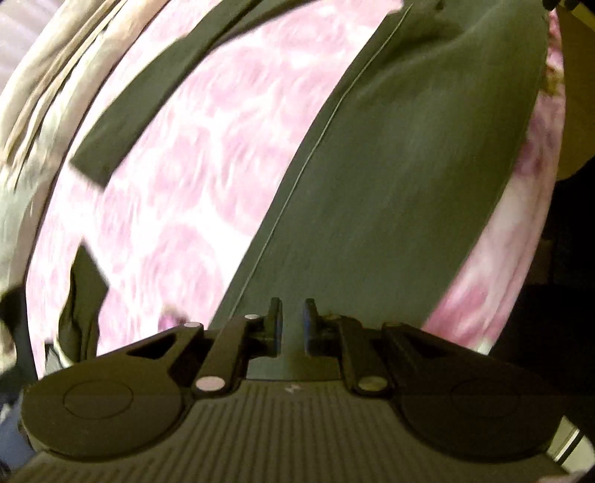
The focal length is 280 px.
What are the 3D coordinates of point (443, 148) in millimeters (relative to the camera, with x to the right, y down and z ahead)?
(140, -85, 222)

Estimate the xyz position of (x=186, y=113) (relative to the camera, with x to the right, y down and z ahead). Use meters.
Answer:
(-0.145, -0.171, 0.327)

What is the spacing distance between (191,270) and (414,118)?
28.4cm

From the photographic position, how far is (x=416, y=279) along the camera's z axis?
8.62 inches

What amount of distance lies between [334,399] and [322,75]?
31.5 centimetres

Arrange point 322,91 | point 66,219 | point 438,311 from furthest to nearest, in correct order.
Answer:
point 66,219, point 322,91, point 438,311

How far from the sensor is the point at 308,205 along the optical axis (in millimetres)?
259

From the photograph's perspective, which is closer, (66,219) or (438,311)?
(438,311)

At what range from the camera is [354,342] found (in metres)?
0.083

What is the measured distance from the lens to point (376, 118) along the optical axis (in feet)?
0.814

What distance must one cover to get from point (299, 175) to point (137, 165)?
24.5 cm

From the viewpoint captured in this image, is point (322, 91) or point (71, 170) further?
point (71, 170)

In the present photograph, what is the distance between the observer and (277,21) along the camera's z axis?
0.311m

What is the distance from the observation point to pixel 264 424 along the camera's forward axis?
0.155 feet

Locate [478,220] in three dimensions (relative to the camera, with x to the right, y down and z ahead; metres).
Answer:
(0.167, -0.016, 0.209)

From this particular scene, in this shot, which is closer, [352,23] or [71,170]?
[352,23]

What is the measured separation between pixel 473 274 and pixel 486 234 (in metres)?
0.039

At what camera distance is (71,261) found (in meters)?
0.370

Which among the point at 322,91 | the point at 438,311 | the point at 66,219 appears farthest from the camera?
the point at 66,219

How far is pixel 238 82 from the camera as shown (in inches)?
12.19

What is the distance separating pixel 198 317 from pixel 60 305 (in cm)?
35.0

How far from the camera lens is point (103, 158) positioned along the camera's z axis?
0.347 meters

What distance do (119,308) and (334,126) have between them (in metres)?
0.357
